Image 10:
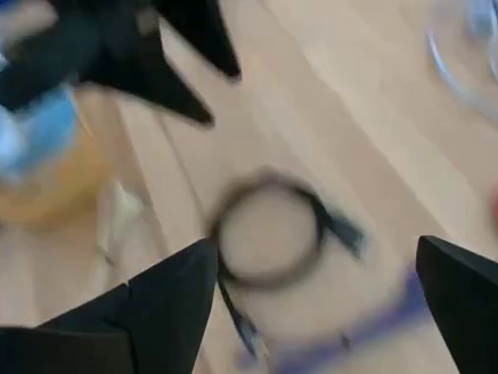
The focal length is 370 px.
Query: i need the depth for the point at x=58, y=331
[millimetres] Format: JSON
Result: {"result_mm": 45}
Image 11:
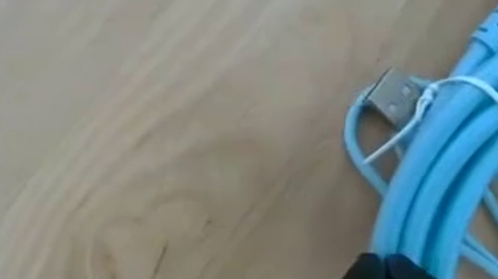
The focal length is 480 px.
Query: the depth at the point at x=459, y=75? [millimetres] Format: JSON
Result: {"result_mm": 107}
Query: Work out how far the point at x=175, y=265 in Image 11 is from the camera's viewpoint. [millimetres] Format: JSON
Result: {"result_mm": 125}
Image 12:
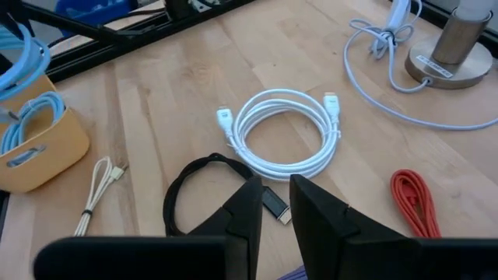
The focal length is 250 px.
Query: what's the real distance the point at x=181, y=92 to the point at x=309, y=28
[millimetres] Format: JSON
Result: {"result_mm": 268}
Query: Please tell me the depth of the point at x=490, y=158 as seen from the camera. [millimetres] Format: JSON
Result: {"result_mm": 276}
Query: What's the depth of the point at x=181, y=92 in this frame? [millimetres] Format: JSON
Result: {"result_mm": 437}
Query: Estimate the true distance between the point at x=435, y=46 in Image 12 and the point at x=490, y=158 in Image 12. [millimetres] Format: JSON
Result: {"result_mm": 166}
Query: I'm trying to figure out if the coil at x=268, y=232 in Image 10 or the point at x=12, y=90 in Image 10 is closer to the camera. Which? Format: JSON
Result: {"result": "point at x=12, y=90 in Image 10"}
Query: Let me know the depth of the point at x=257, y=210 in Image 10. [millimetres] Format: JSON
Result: {"result_mm": 371}
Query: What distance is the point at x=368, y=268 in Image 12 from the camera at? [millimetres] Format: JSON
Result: {"result_mm": 47}
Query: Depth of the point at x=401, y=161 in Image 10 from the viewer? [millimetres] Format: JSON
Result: {"result_mm": 356}
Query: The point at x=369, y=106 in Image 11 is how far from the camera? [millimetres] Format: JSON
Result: {"result_mm": 125}
